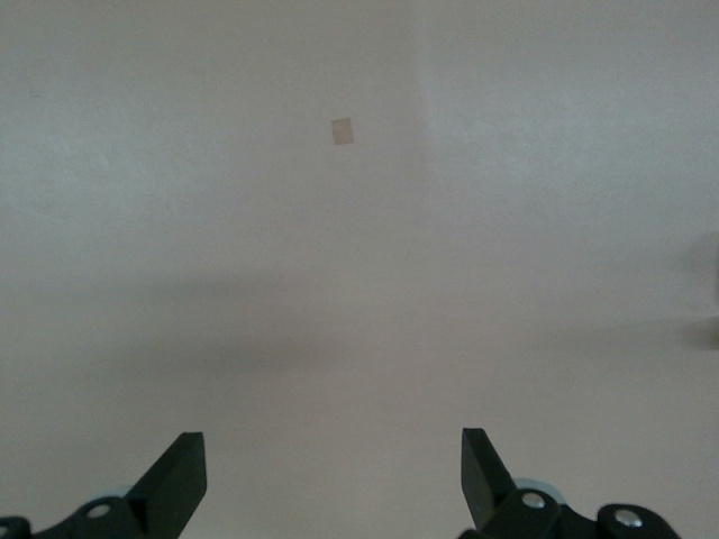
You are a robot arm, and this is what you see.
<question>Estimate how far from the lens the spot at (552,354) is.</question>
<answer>55.8 centimeters</answer>
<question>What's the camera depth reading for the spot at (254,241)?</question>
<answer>54.3 centimeters</answer>
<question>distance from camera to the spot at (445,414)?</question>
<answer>57.4 centimeters</answer>
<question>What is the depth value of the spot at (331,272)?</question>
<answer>54.7 centimeters</answer>
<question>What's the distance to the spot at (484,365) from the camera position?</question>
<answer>56.2 centimeters</answer>
